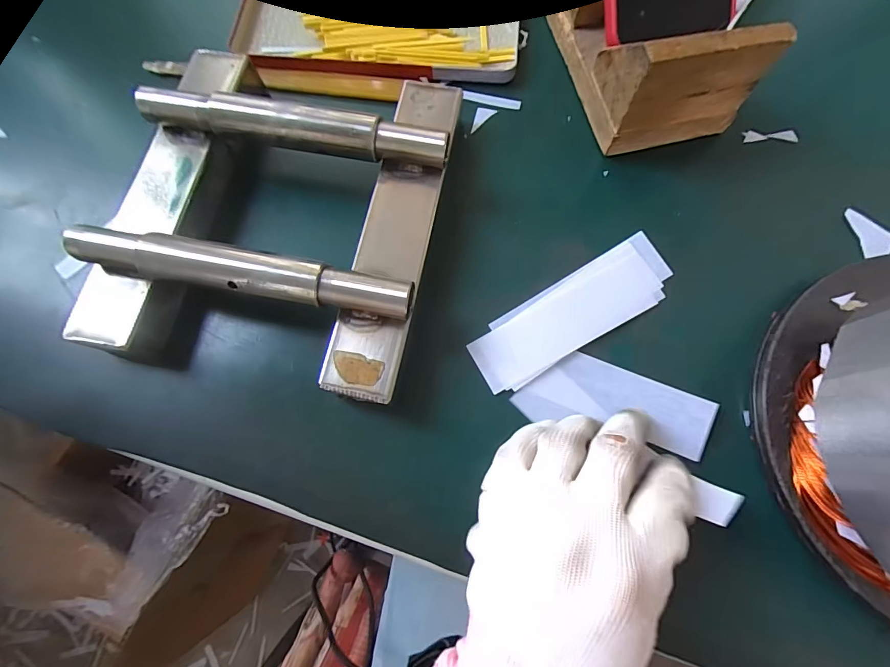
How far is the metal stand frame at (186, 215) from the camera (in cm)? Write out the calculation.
Endpoints: (65, 232), (414, 297)
Physical size ~ 20.4 cm
Apparent size = sqrt((414 - 65)**2 + (297 - 232)**2) = 355 px
Focal length ~ 390 px
Depth = focal length * physical size / apparent size = 390 * 20.4 / 355 = 22.4 cm
